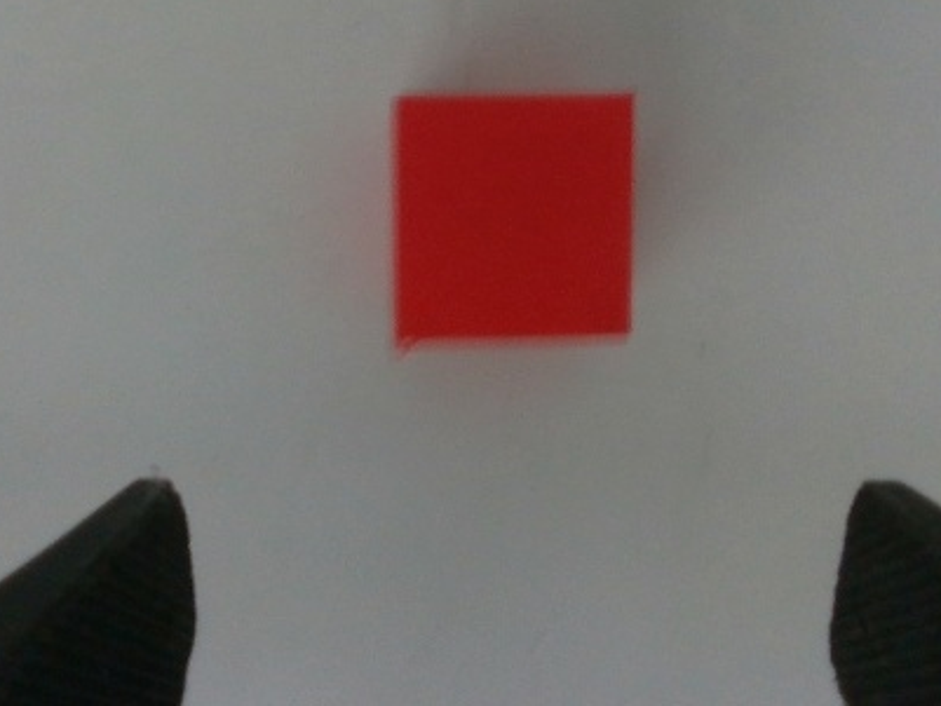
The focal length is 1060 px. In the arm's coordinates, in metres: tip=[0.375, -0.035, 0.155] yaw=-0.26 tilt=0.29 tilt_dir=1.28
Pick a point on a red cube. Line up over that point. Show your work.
Red cube: at (515, 163)
Where the gripper would land: (475, 367)
Offset right in the picture ≈ 0.006 m
Offset up in the picture ≈ 0.049 m
Picture right, in the arm's axes = (cos(yaw), sin(yaw)) = (cos(-0.26), sin(-0.26)) = (0.966, -0.257)
Picture up, in the arm's axes = (-sin(yaw), cos(yaw)) = (0.257, 0.966)
Move = offset right * picture right + offset up * picture up = 0.006 * (0.966, -0.257) + 0.049 * (0.257, 0.966) = (0.018, 0.046) m
Target = tip + move = (0.375, -0.035) + (0.018, 0.046) = (0.393, 0.011) m
Length of the move = sqrt(0.018^2 + 0.046^2) = 0.049 m
Already lined up (within 0.02 m)? 0.049 >= 0.02, so no
